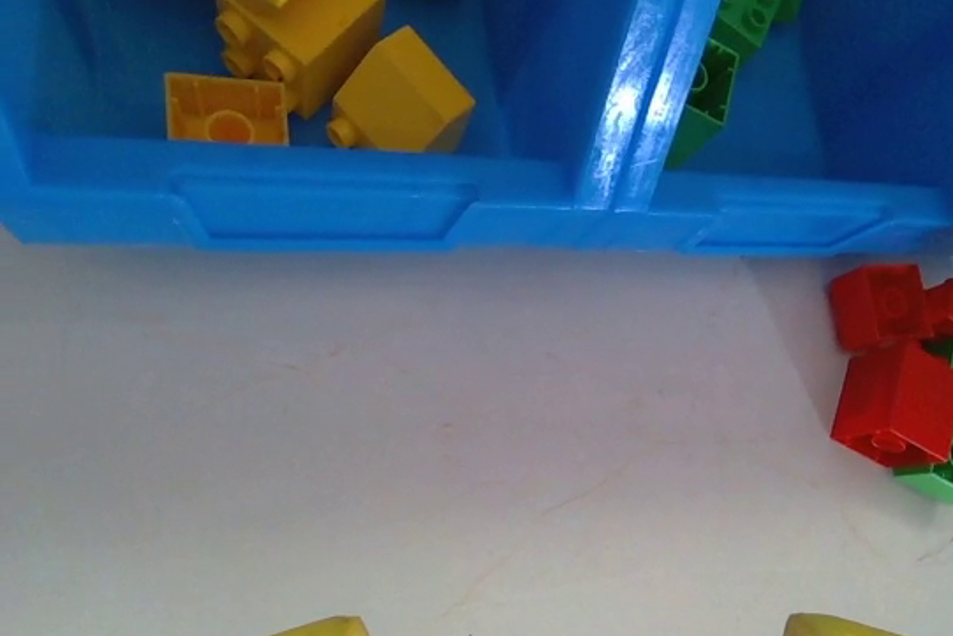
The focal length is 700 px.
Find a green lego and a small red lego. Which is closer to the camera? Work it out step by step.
Green lego: pixel (710, 96), depth ≈ 24.3 cm
Small red lego: pixel (878, 305), depth ≈ 27.8 cm
Compare the depths: 24.3 < 27.8
Closer: green lego
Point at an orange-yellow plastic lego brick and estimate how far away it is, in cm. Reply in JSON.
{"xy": [400, 103], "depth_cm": 21.1}
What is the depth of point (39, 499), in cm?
18.5
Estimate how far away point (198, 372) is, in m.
0.205
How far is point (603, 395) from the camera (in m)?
0.252
